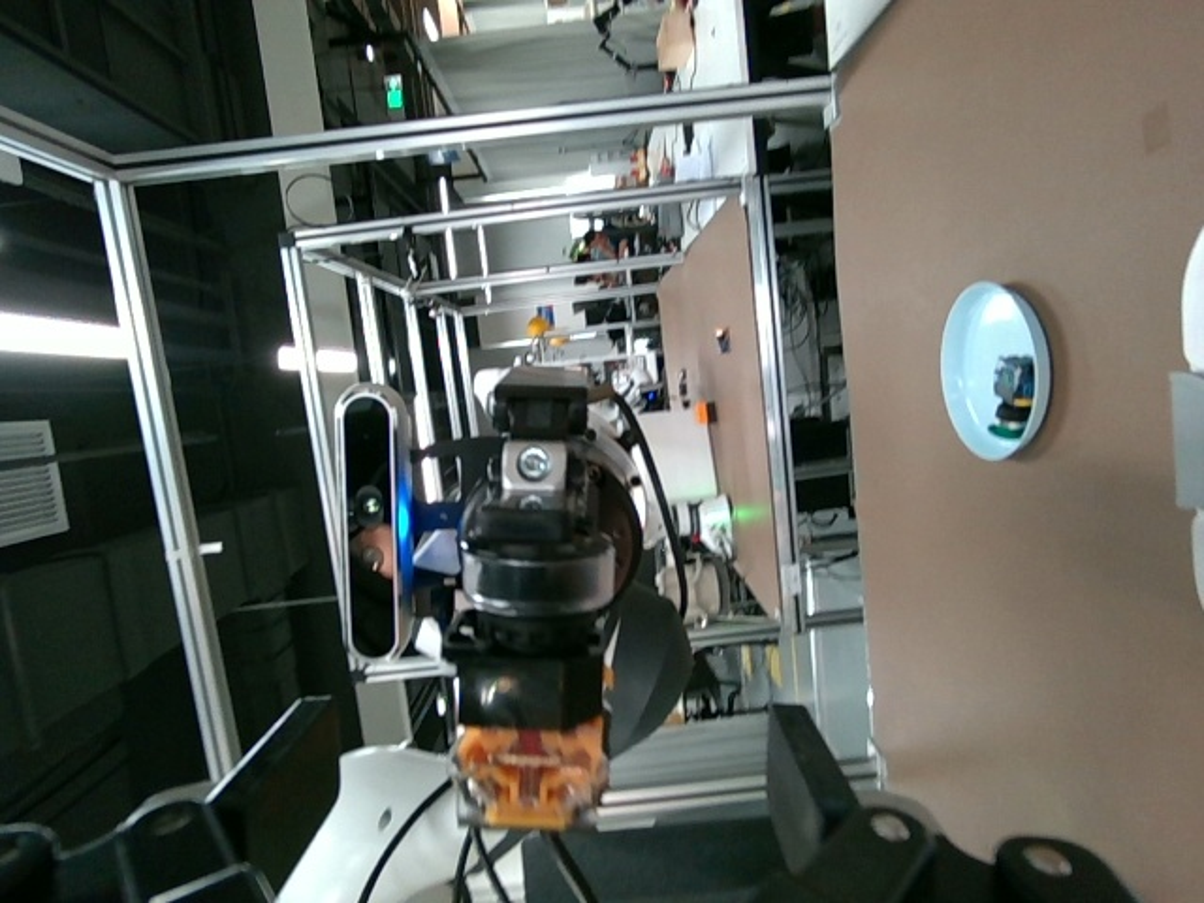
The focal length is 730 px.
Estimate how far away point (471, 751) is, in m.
0.164
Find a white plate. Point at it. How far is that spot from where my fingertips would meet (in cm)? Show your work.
Where the fingertips would meet: pixel (558, 719), depth ~ 16.4 cm
White plate: pixel (992, 324), depth ~ 74.6 cm
Forward = object depth - fingertip depth = 74.6 - 16.4 = 58.2 cm
Right of the fingertips ~ 40.8 cm
Down from the fingertips ~ -19.4 cm
Distance = sqrt(forward**2 + right**2 + down**2) = sqrt(58.2**2 + 40.8**2 + (-19.4)**2) = 73.7 cm
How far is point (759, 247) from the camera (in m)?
1.796
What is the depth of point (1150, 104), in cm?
52.8
